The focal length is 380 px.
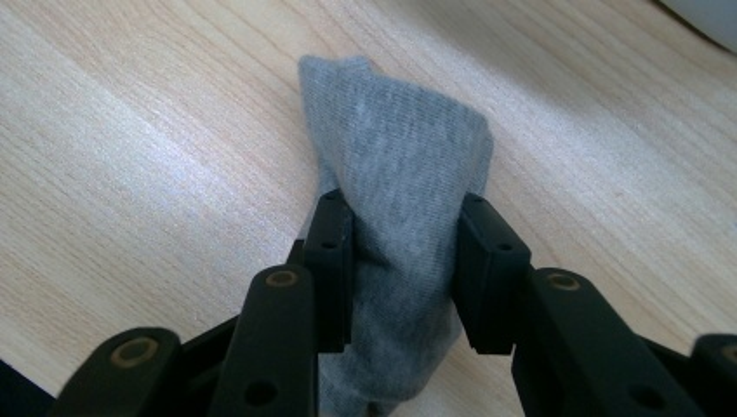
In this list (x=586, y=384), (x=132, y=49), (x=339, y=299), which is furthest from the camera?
(x=132, y=49)

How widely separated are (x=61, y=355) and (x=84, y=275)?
28 mm

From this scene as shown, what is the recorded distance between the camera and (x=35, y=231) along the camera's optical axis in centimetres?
11.7

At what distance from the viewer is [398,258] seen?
8.6cm

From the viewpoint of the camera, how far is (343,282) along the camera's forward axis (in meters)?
0.074

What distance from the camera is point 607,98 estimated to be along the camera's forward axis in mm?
113

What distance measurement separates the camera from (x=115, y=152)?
0.114 m

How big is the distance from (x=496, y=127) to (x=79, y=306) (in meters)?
0.143

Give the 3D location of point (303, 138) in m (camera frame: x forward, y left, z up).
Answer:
(0.114, 0.019, 0.021)

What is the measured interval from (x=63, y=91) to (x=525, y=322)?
0.139 m

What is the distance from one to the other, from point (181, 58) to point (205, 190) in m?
0.040

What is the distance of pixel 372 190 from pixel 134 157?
0.079 metres

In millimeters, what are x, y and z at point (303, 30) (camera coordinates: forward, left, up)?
(111, 19, 52)

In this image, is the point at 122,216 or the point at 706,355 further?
the point at 122,216

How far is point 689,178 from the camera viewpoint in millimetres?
116

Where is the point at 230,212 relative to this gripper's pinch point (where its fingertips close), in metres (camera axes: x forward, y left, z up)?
(0.004, 0.051, 0.005)

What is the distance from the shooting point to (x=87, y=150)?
4.50 inches

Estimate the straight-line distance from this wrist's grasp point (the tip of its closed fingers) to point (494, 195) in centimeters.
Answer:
3.2

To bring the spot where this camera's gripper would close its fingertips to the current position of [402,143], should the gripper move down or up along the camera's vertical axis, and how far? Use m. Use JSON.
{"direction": "up", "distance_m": 0.021}

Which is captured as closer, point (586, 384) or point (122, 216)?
point (586, 384)

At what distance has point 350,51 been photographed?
0.366 ft

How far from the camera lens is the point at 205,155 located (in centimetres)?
11.5

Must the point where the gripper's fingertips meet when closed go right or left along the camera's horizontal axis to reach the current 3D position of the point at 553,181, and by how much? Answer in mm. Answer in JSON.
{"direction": "right", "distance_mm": 48}

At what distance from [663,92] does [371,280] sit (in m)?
0.105

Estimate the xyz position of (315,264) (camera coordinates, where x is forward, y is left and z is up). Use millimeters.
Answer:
(72, 10, -11)

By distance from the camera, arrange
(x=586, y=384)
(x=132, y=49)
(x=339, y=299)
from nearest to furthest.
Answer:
(x=586, y=384), (x=339, y=299), (x=132, y=49)

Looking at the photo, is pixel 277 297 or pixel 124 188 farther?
pixel 124 188
